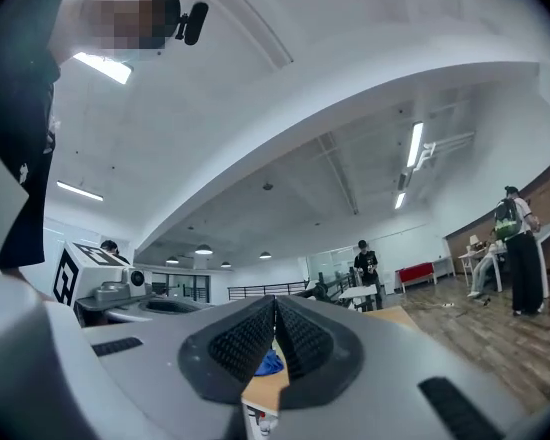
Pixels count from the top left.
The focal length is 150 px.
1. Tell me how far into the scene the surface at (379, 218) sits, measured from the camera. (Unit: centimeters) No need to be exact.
~532cm
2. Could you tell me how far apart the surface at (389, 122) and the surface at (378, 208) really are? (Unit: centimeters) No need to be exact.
~410cm
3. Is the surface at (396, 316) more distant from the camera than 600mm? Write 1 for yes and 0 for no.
1
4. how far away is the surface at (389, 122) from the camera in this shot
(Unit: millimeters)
~2076mm
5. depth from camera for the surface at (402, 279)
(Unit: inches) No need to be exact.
~157in
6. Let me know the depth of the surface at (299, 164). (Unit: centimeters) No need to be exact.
~316cm
